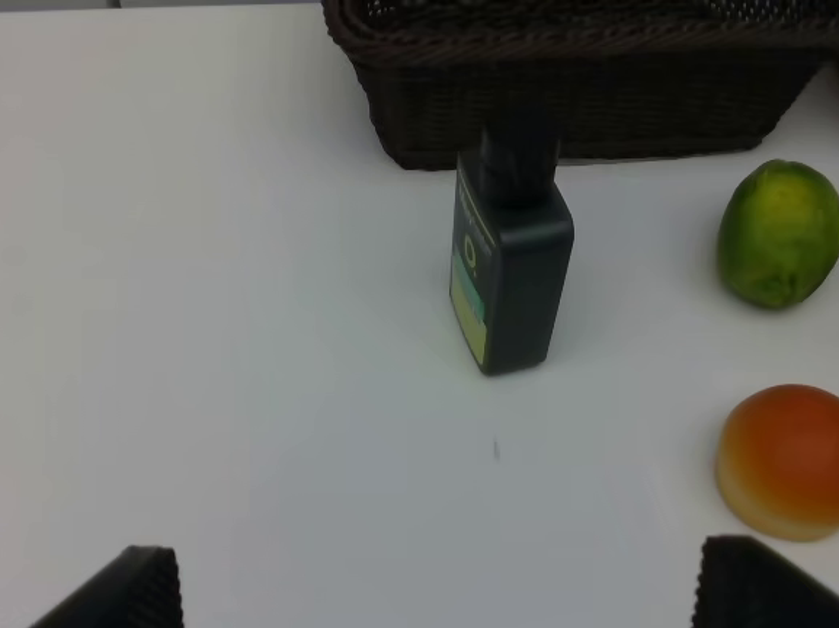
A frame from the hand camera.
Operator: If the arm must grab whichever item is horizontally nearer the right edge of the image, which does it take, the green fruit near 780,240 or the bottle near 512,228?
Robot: the green fruit
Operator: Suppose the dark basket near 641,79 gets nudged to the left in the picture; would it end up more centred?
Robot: yes
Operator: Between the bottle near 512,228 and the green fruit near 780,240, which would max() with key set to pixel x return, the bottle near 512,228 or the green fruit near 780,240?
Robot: the green fruit
